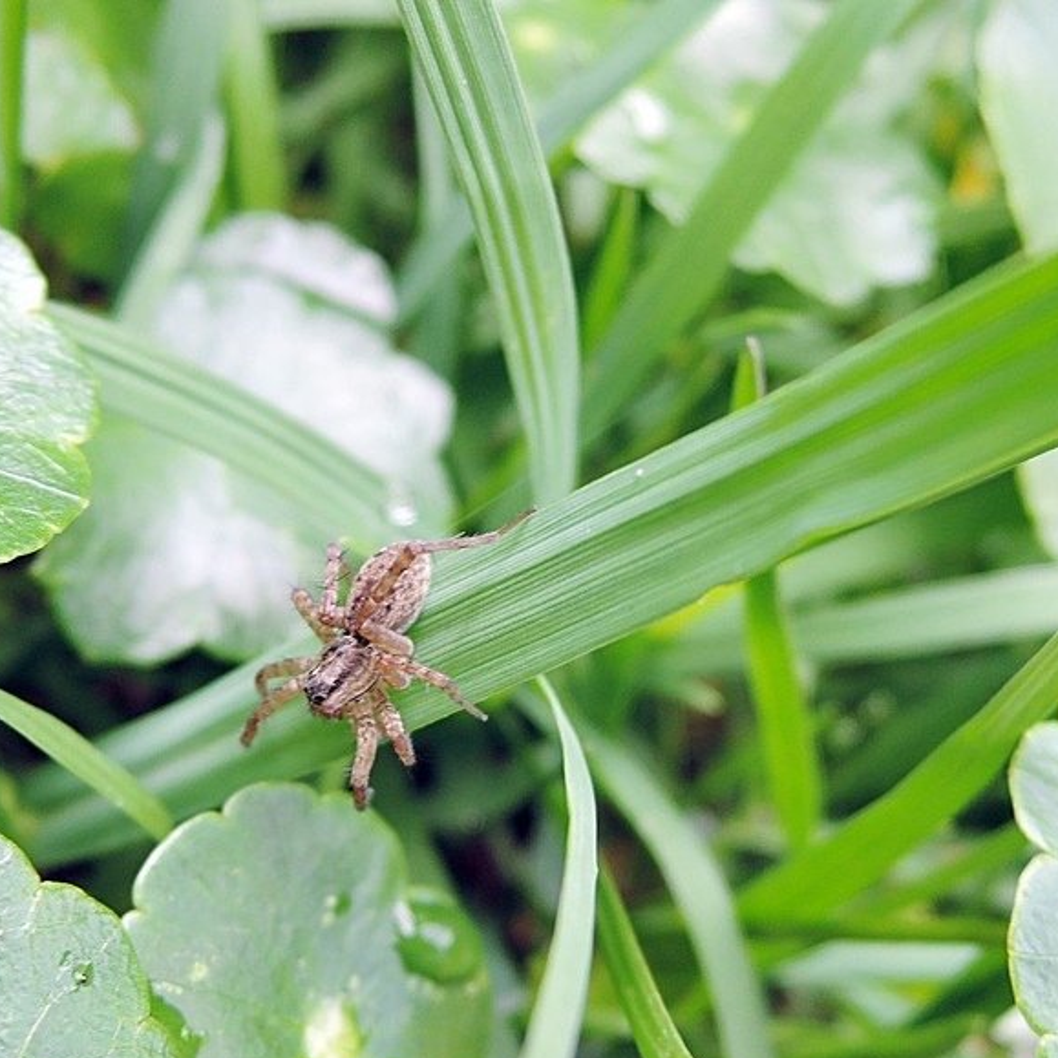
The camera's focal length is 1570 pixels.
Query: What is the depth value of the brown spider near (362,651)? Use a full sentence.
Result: The z-distance from the camera to the brown spider near (362,651) is 9.0 cm.
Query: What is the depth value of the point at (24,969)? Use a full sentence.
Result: The z-distance from the camera to the point at (24,969) is 7.4 cm.
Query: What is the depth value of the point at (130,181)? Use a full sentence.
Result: The z-distance from the camera to the point at (130,181) is 11.4 cm.
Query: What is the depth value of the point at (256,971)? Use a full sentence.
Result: The z-distance from the camera to the point at (256,971) is 8.4 cm.
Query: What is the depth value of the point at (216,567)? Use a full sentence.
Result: The z-distance from the camera to the point at (216,567) is 10.1 cm.
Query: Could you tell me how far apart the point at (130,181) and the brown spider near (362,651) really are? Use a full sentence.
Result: A string stretched from the point at (130,181) to the brown spider near (362,651) would measure 4.6 cm.
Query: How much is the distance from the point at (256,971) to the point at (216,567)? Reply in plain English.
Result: Straight-line distance, the point at (256,971) to the point at (216,567): 2.9 cm.
